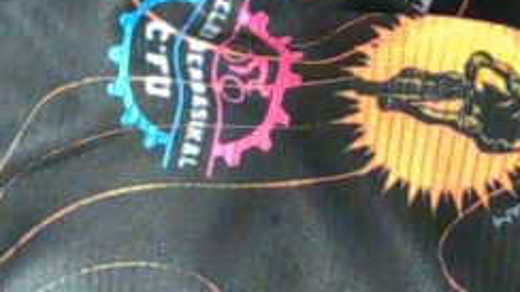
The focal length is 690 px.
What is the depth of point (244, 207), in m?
0.14
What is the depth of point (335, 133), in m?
0.14
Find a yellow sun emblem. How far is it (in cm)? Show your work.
Location: (455, 92)
Opposite edges: (448, 196), (463, 19)
Apparent span = sqrt((463 - 448)^2 + (196 - 19)^2) = 178 px
Real span ≈ 3.4 cm
Depth = focal length * real span / apparent span = 690 * 3.4 / 178 = 13.2 cm
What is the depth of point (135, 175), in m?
0.14
